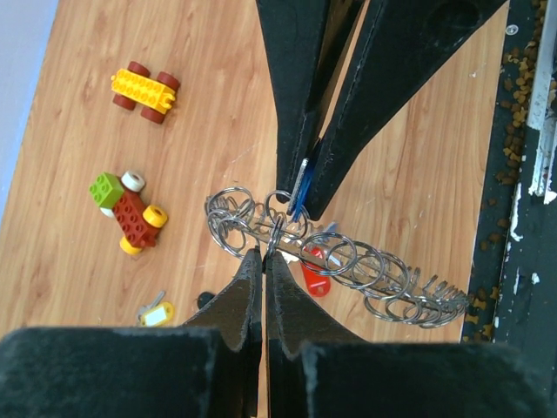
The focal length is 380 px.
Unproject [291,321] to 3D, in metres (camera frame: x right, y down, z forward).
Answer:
(0.003, 0.024, 0.079)

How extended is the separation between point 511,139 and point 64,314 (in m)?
0.56

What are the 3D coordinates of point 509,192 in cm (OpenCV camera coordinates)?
(18.5, -1.4, 30.4)

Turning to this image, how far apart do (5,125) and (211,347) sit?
29.72 inches

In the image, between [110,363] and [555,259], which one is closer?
[110,363]

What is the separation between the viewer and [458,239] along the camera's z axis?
0.31 meters

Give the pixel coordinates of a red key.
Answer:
(315, 277)

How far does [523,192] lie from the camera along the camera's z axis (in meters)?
0.30

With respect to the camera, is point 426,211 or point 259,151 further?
point 259,151

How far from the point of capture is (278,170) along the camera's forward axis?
117mm

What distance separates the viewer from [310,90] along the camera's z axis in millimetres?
89

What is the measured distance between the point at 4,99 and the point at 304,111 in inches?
28.06

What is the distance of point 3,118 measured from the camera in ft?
2.01

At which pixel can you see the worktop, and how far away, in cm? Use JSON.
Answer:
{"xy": [415, 174], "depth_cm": 33.2}

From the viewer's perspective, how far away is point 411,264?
322 mm

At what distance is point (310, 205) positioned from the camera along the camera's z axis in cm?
12.3

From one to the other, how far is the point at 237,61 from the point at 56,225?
14.18 inches

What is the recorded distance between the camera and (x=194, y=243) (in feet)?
1.40

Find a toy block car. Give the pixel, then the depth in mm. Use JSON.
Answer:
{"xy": [130, 213], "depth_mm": 441}

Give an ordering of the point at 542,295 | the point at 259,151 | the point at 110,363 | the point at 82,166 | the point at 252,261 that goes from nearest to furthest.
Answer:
the point at 110,363 < the point at 252,261 < the point at 542,295 < the point at 259,151 < the point at 82,166
